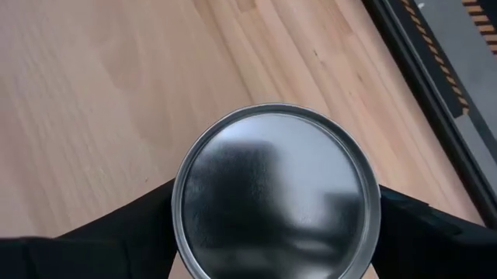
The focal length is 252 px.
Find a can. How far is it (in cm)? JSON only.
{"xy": [276, 193], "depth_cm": 8.2}
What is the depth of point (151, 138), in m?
0.172
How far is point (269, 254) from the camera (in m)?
0.078
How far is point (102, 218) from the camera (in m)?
0.066
